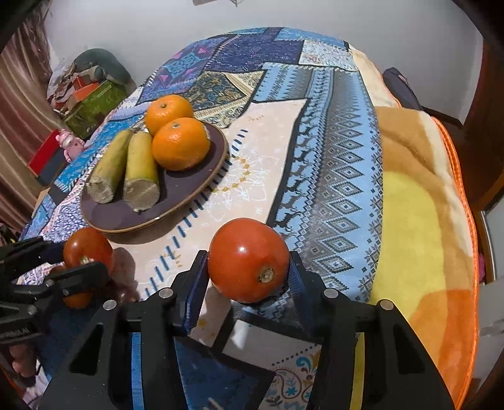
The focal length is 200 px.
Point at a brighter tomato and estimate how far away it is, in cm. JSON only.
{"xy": [249, 256], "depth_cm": 9.2}
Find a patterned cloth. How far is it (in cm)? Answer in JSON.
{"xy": [286, 94], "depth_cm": 25.5}
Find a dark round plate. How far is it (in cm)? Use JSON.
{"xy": [114, 217], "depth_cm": 16.8}
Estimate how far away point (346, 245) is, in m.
0.118
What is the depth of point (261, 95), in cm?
27.0
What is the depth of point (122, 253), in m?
0.155
